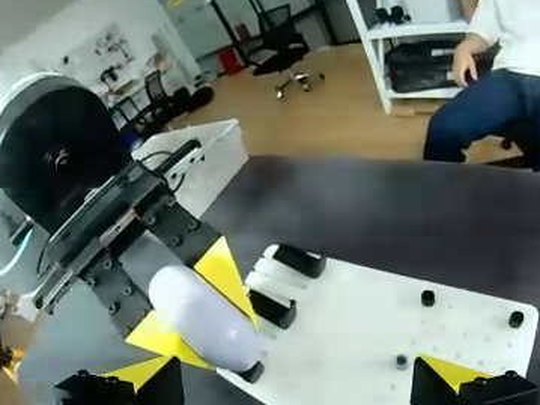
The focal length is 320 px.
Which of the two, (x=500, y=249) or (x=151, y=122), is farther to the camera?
(x=151, y=122)

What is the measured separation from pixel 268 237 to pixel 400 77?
1.77 m

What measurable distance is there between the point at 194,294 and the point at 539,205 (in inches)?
13.34

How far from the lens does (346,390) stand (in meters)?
0.21

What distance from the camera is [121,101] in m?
3.55

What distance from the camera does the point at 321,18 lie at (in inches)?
136.63

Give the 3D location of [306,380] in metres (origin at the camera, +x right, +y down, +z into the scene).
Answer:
(0.028, 0.148, 0.237)

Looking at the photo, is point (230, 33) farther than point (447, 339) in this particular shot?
Yes

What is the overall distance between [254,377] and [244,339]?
150mm

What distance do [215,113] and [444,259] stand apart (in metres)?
3.50

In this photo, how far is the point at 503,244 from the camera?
0.24 meters

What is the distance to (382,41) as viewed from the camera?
1854mm

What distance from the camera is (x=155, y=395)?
0.07m

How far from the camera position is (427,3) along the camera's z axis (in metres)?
1.30

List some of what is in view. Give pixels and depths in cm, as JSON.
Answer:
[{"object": "case", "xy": [205, 316], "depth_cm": 11.3}]

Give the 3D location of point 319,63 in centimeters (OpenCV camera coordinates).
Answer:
(51.2, -157.9, 333.4)

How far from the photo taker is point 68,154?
135mm

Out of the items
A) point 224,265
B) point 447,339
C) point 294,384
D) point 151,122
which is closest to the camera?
point 224,265
